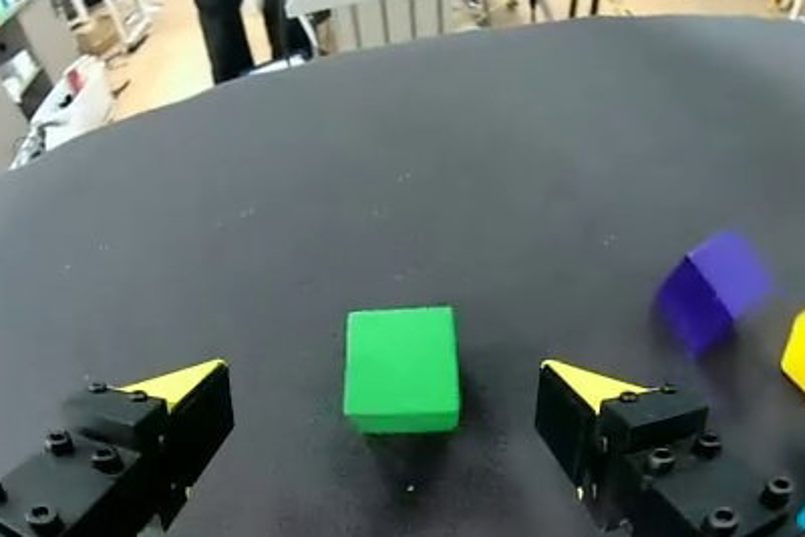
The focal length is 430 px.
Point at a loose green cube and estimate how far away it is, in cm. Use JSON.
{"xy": [403, 367], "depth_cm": 10.5}
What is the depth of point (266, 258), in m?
0.168
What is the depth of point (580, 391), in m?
0.082
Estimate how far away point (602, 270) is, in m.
0.151
